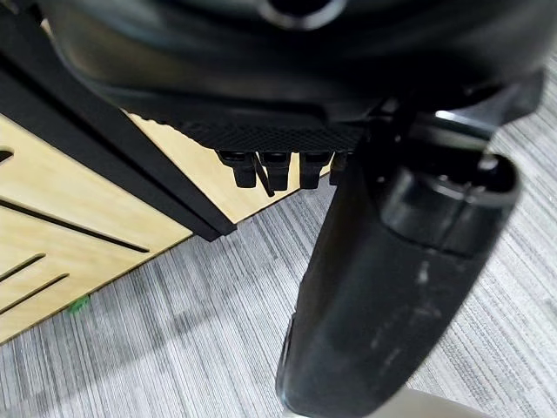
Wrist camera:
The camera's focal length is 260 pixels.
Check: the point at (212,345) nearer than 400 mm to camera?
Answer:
no
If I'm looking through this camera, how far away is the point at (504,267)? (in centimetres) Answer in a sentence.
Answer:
The point at (504,267) lies at roughly 60.1 cm from the camera.
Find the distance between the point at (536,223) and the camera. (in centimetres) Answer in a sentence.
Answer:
From where the picture was taken, the point at (536,223) is about 62.0 cm away.
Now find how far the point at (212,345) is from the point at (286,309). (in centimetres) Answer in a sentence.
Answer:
The estimated distance from the point at (212,345) to the point at (286,309) is 21.1 cm.
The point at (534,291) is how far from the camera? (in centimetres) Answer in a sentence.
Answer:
The range from the camera to the point at (534,291) is 57.8 cm.
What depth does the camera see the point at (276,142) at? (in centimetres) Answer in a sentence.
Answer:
The z-distance from the camera to the point at (276,142) is 7.4 cm.
